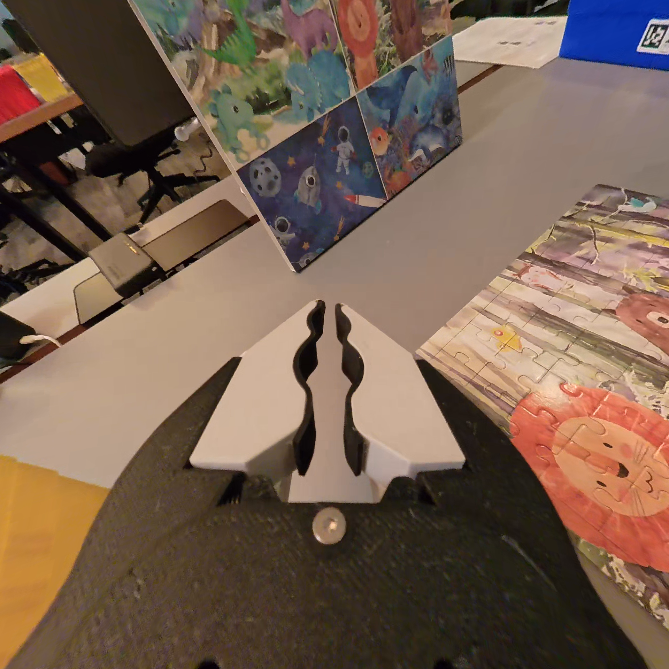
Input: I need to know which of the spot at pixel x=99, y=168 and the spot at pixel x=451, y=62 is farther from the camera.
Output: The spot at pixel x=99, y=168
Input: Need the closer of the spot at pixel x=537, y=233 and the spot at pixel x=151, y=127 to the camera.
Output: The spot at pixel x=151, y=127
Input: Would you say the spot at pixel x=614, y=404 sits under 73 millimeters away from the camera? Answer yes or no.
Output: No
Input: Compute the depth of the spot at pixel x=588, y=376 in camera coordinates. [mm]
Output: 188 millimeters
